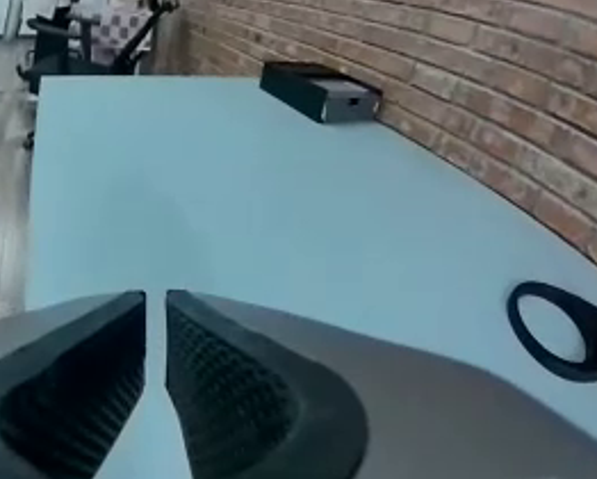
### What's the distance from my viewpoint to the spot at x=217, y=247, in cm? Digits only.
39

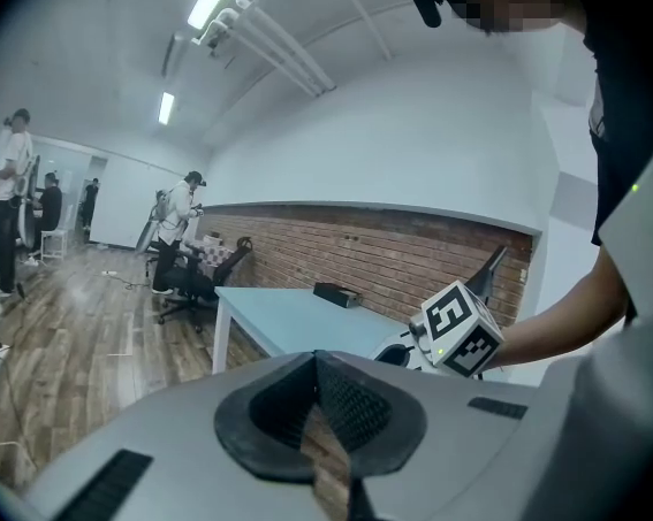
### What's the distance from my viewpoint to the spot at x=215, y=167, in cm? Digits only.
332

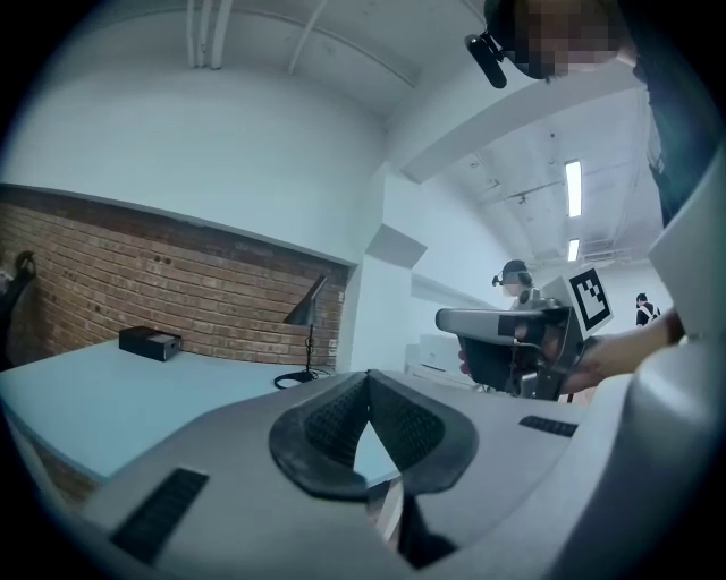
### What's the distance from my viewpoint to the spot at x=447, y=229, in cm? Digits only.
167

